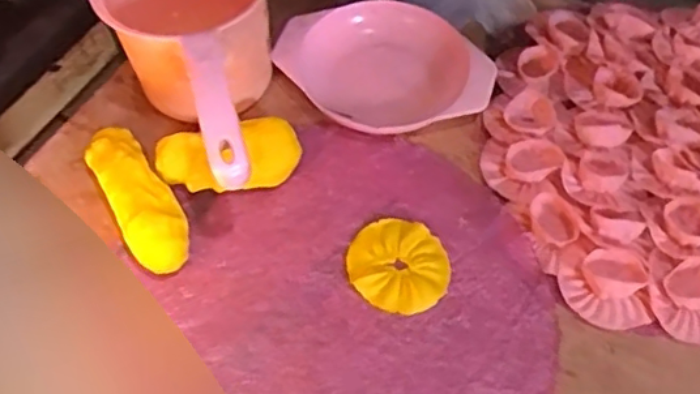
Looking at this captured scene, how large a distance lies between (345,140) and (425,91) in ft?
0.293

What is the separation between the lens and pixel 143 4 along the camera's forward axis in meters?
0.648

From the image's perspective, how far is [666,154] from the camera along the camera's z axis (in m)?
0.596

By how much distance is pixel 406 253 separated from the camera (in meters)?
0.566

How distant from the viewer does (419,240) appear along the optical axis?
57.1 centimetres

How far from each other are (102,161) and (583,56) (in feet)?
1.394

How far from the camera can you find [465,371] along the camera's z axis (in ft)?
1.703

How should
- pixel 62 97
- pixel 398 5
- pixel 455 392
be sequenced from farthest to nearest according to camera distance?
pixel 62 97, pixel 398 5, pixel 455 392

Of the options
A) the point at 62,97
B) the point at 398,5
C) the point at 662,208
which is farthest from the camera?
the point at 62,97

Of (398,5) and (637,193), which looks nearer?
(637,193)

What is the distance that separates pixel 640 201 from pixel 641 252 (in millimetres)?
47

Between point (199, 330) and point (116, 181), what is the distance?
13.2cm

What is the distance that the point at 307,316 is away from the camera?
0.545m

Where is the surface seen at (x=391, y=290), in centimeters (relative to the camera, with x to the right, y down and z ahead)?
(3.1, 7.0, 55.2)

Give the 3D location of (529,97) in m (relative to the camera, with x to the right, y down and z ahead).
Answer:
(0.156, -0.087, 0.638)

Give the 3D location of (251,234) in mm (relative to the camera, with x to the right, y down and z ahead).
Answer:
(-78, 29, 580)

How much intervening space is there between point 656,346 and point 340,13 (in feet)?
1.276

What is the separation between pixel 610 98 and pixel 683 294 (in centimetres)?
18.6

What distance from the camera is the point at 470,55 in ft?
2.082

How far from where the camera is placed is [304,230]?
58.1cm

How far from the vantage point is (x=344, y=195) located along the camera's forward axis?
60.3 cm

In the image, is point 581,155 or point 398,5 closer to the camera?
point 581,155

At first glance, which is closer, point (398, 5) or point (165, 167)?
point (165, 167)
